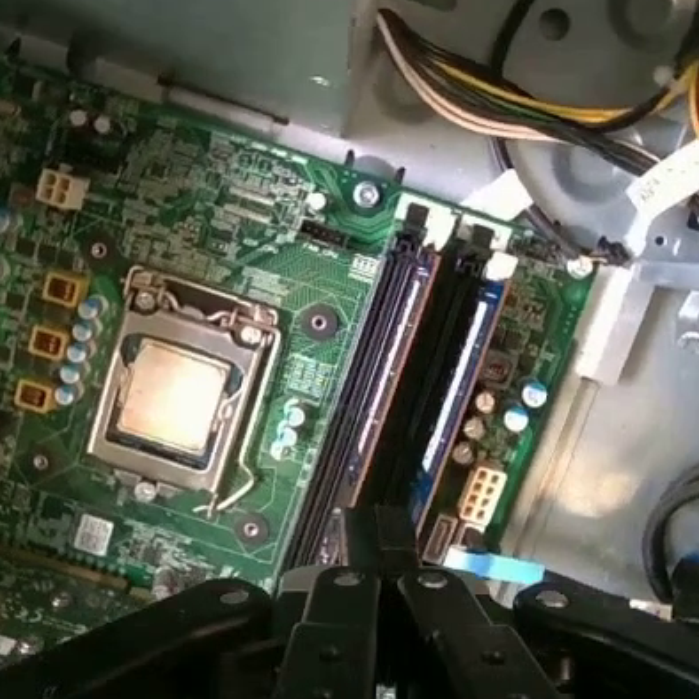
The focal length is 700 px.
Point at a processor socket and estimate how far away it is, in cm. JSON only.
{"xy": [196, 355], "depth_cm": 22.7}
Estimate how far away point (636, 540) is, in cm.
25.7
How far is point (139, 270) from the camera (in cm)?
22.3
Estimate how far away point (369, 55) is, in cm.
22.4
